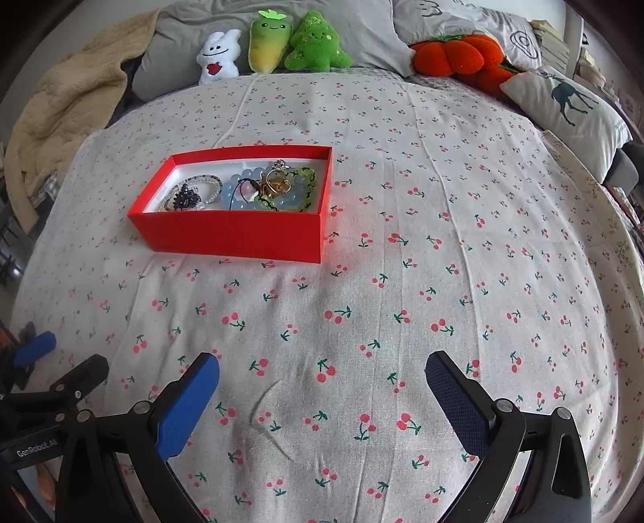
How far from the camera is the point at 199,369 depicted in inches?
3.44

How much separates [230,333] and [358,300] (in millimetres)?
98

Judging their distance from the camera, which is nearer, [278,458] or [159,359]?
[278,458]

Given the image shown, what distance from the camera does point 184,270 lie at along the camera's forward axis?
0.197 m

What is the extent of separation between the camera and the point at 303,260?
20.2cm

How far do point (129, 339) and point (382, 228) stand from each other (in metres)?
0.252

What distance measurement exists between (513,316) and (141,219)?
0.338 m

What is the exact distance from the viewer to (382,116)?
0.323 m

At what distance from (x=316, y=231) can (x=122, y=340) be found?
0.194 m

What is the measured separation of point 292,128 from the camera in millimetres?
303

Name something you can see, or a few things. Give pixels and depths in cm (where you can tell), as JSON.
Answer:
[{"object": "red open box", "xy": [238, 235], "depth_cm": 18.2}, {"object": "deer-print pillow", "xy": [564, 101]}, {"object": "orange pumpkin cushion", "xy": [455, 56]}, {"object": "blue bead bracelet", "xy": [243, 202]}, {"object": "green bead string", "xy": [304, 181]}]

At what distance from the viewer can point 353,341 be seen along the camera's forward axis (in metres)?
0.167

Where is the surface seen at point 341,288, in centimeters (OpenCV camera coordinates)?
(1.4, 0.4, 18.6)

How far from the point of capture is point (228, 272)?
197 millimetres

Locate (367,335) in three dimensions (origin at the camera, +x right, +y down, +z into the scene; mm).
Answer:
(31, 36, 168)

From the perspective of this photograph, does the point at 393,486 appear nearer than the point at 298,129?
Yes

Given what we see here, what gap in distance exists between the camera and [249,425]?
13.5cm

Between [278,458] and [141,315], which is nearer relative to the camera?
[278,458]
